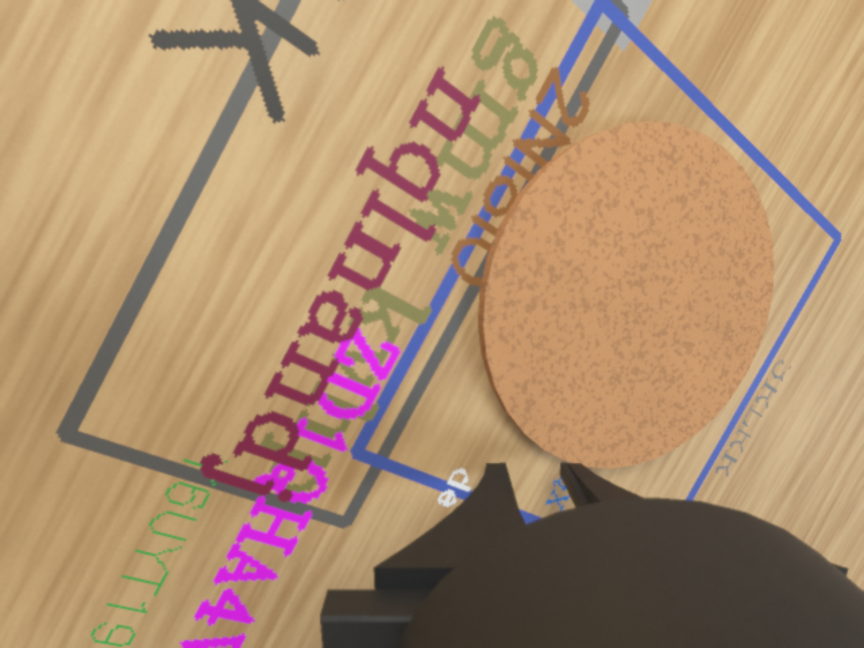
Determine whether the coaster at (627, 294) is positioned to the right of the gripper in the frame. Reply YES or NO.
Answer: YES
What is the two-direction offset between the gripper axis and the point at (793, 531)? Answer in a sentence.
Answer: 11.8 centimetres to the right and 5.3 centimetres down should do it.
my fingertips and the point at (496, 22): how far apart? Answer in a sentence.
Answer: Distance is 11.9 centimetres.
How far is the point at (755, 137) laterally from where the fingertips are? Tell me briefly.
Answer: Something like 7.0 centimetres to the right.
